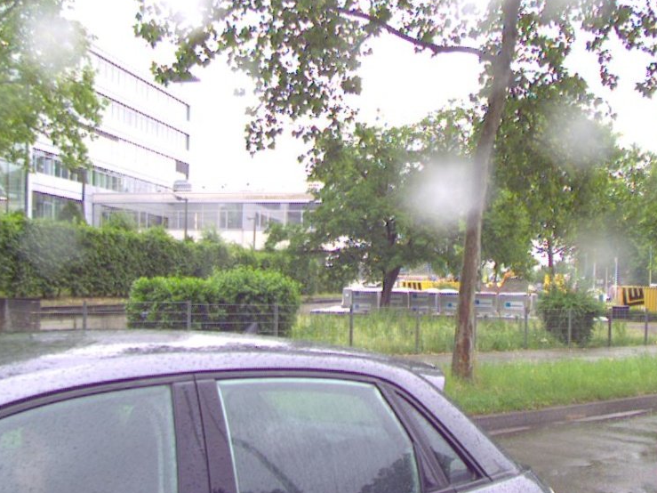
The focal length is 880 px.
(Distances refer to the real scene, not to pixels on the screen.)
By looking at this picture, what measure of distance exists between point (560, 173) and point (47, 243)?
1204 cm

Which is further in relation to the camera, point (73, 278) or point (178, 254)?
point (178, 254)

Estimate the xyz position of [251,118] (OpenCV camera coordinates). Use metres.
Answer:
(-1.20, -1.89, 13.75)

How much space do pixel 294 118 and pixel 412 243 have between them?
21.0 metres

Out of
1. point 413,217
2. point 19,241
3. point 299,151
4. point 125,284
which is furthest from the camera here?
point 413,217

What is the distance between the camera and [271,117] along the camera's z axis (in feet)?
46.2

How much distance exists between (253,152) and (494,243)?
2061cm

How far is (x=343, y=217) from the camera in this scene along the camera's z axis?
3301cm

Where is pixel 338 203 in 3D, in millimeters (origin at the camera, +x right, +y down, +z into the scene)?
(319, -1546, 33405)

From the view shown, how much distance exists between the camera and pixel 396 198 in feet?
114

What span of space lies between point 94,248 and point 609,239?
37455mm

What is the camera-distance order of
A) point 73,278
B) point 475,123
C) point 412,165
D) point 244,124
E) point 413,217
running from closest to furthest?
point 244,124, point 475,123, point 73,278, point 413,217, point 412,165

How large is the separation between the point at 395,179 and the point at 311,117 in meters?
20.4

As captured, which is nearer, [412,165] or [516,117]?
[516,117]

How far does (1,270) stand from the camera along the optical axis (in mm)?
19625

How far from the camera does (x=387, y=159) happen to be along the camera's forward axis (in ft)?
110

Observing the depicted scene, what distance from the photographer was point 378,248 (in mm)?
37521

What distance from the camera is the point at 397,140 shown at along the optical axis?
34234 millimetres

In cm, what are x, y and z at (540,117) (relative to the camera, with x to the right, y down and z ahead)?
(421, -247, 1802)

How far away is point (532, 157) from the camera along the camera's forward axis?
52.2 feet

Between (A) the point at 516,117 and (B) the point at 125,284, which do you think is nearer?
(A) the point at 516,117

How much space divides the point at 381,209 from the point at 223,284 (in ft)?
39.3

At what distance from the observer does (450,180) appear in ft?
61.8
